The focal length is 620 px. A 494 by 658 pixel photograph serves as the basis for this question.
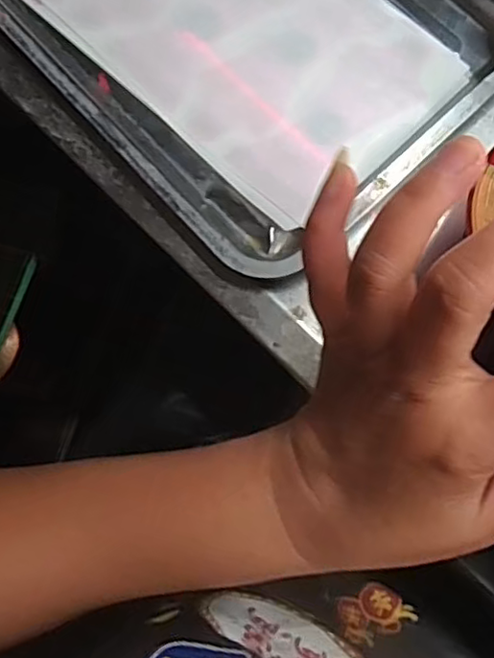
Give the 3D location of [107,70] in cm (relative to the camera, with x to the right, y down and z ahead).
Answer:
(-9.1, -16.9, 39.7)

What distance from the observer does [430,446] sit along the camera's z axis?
7.57 inches

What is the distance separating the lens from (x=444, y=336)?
17.2 cm

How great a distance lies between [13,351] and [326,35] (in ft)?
1.26

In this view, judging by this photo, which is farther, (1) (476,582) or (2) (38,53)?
(2) (38,53)

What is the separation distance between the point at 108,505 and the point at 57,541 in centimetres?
2.3

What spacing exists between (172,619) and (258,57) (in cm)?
32.0

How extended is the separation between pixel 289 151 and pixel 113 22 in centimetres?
15.2

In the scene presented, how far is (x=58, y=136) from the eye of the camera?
39.3cm

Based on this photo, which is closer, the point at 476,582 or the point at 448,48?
the point at 476,582

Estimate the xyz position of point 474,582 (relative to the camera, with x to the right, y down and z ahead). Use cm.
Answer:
(11.6, 12.6, 32.6)

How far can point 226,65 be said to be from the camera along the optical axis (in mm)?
395

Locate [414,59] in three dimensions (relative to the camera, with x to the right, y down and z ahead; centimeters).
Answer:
(11.0, -17.8, 38.0)

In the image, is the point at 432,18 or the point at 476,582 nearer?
the point at 476,582

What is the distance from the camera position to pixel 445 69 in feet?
1.24

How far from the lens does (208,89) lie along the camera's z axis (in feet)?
1.30

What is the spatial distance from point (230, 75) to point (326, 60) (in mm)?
64

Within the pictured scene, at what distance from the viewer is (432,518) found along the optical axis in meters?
0.20

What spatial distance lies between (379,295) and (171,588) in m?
0.15

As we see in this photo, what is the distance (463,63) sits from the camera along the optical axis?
37.7cm

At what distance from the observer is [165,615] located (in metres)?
0.28
